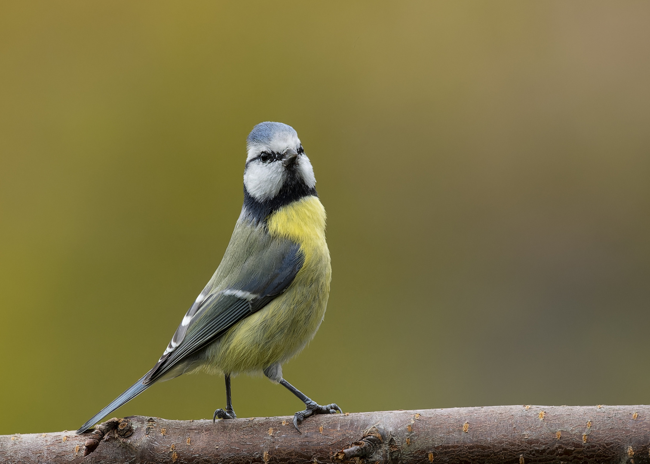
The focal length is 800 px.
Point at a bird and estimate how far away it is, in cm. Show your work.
Pixel: (256, 280)
Opposite edges: (213, 420), (295, 132)
Apparent size = √((295 − 213)² + (420 − 132)²) = 299 px
Actual size ≈ 9.3 cm
Depth = focal length × actual size ÷ apparent size = 800 × 9.3 ÷ 299 = 24.9 cm
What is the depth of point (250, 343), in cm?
23.8
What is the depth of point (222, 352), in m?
0.241
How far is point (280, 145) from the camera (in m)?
0.249
